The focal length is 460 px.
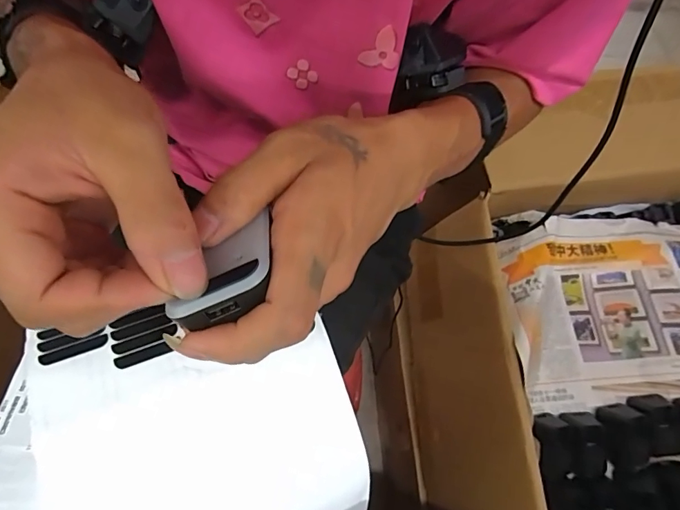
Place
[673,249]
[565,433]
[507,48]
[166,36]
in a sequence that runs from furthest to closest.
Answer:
[673,249], [565,433], [507,48], [166,36]

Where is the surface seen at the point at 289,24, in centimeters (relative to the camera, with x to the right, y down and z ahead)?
(-3.1, -13.5, 26.5)

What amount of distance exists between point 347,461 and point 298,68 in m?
0.249

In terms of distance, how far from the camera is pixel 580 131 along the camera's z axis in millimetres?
721

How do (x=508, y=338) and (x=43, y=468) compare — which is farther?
(x=508, y=338)

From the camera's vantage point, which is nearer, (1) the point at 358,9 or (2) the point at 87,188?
(2) the point at 87,188

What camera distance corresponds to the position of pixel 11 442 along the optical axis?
0.236 m

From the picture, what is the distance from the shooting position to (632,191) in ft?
2.522

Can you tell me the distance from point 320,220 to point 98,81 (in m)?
0.097

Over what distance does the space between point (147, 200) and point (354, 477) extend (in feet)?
0.695

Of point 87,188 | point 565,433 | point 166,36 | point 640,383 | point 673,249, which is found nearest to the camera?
point 87,188

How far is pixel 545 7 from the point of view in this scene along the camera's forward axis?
28.8cm

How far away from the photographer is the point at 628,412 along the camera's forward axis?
1.904 ft

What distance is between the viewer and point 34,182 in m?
0.139

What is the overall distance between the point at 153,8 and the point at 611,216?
69.6cm

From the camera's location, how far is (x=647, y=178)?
0.766 meters

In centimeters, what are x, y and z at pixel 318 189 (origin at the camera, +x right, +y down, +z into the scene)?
(-0.9, -2.6, 18.0)

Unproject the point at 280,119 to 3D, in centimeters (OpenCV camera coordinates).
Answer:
(-4.5, -10.2, 34.1)

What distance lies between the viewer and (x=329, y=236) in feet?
0.572

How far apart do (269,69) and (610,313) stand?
0.565 m

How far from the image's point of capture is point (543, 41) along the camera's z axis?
30.4 cm

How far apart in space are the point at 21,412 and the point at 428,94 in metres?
0.315

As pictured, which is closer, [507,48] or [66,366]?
[66,366]
